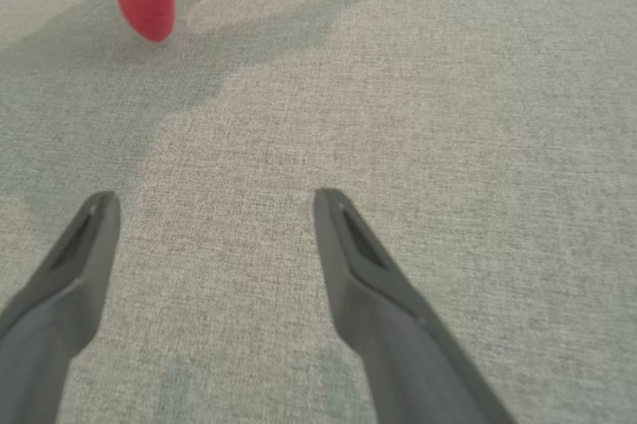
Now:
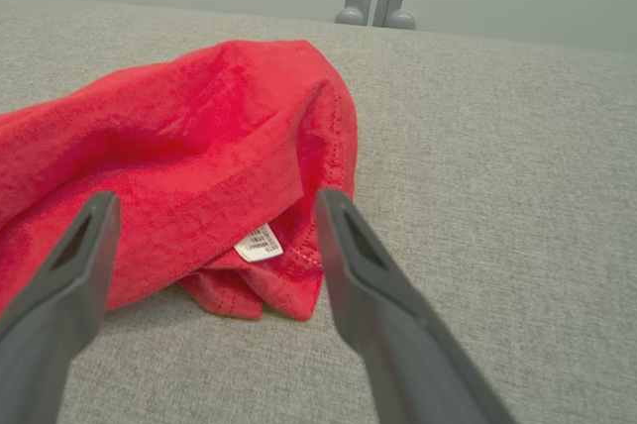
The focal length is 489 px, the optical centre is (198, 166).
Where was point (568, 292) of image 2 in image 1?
[622, 186]
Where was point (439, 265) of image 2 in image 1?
[467, 171]
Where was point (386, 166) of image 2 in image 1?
[397, 73]
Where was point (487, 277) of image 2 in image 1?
[525, 179]
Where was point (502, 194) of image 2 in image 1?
[534, 88]
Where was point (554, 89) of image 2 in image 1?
out of view
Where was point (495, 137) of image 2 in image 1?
[520, 29]
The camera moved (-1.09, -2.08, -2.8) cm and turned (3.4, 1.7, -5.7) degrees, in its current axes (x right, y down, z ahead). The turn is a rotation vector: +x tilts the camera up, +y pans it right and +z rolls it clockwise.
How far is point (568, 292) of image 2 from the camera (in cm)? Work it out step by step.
Match in image 1: (622, 186)
Lens distortion: too large to triangulate
Estimated depth ~ 20.1 cm
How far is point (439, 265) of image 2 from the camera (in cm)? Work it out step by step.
Match in image 1: (467, 171)
Lens distortion: small
With the camera's turn undone = (467, 171) rotated by (-3.4, -1.7, 5.7) degrees = (446, 225)
Shift in y = 225 - 265 = -40 px
Pixels from centre = 225 - 166 = 59 px
Depth = (focal length * move down - pixels from centre * move ahead) / shift = (489 * (-2.08) - 59 * (-2.8)) / (-40) = (-1017.12 - (-165.2)) / (-40) = -851.92 / (-40) = 21.3 cm
